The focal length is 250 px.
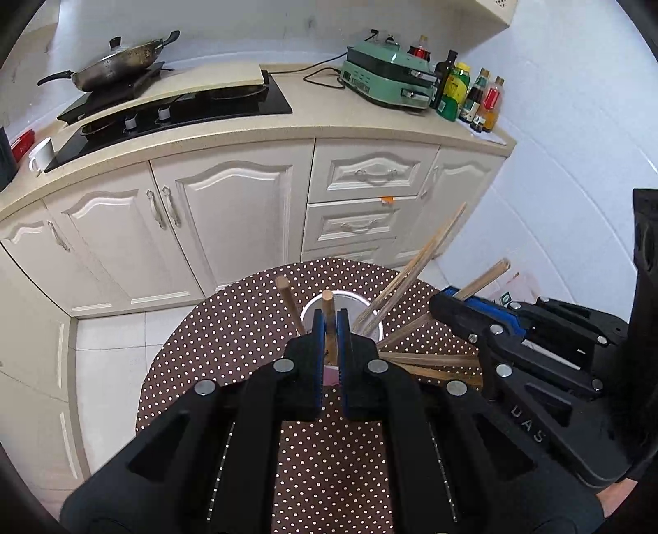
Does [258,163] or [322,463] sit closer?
[322,463]

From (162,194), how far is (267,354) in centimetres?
49.1

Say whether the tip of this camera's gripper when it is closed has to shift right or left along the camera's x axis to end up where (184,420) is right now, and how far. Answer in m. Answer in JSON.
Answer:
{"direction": "left", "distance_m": 0.041}

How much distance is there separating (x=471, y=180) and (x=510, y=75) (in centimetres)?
52.8

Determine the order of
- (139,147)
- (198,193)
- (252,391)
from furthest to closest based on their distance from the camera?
(198,193), (139,147), (252,391)

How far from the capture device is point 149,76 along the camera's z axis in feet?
1.465

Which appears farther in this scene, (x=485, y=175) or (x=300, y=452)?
(x=485, y=175)

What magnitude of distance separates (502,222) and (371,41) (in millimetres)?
960

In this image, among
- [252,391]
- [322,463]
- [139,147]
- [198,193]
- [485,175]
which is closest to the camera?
[252,391]

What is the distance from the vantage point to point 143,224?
22.30 inches

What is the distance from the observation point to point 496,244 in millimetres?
958

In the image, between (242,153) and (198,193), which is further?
(198,193)

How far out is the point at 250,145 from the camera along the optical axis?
20.37 inches

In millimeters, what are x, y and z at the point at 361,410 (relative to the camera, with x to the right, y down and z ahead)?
(9, 47, 65)

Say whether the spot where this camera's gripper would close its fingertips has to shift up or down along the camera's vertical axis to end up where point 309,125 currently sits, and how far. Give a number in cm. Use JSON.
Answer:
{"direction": "up", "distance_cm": 32.4}

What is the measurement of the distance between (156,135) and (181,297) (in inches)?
26.67

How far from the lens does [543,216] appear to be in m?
0.707

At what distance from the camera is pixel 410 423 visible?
0.171 ft

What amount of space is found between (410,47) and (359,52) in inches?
12.90

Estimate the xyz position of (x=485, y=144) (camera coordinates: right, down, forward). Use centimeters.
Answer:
(55.2, -38.9, 72.2)

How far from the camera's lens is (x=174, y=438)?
4.6cm

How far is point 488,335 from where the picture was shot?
3.85 inches

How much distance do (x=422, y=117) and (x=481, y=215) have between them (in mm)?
571

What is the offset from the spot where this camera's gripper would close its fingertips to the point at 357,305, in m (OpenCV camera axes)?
(0.028, 0.018, 0.122)

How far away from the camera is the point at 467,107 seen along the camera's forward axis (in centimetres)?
76.2

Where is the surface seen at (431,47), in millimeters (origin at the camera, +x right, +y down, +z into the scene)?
(475, -966, 822)

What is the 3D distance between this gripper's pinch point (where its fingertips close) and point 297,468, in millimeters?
232
